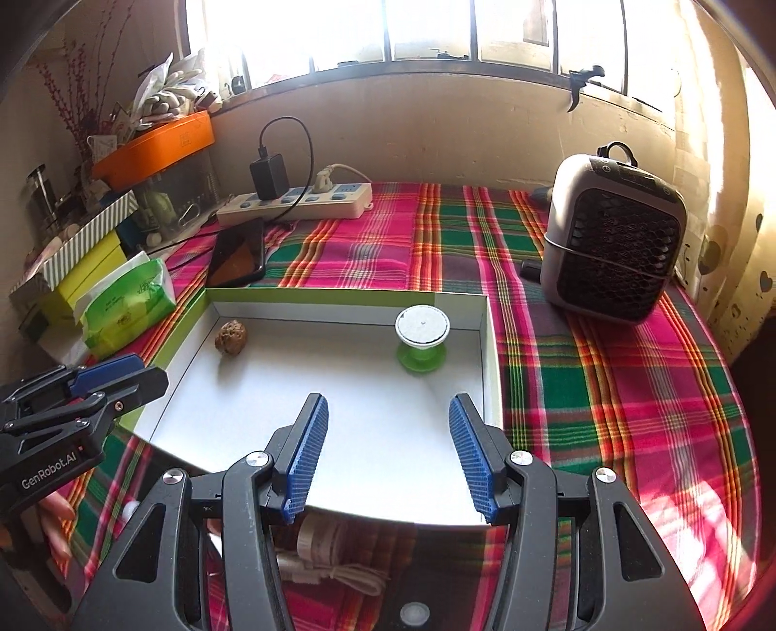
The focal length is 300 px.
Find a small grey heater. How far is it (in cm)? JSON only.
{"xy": [615, 226], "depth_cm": 15.4}
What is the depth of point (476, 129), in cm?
39.2
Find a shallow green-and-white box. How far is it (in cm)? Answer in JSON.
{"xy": [389, 461], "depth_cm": 15.6}
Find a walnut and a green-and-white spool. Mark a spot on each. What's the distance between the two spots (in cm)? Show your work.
Walnut: pixel (233, 336), depth ≈ 20.6 cm
Green-and-white spool: pixel (421, 325), depth ≈ 18.3 cm
Offset in the image plane ≈ 13.8 cm
Depth offset = 20.6 − 18.3 = 2.3 cm
Total distance = √(offset in the image plane² + depth offset²) = √(13.8² + 2.3²) = 14.0 cm
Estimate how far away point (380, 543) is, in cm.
12.3
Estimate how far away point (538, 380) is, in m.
0.184
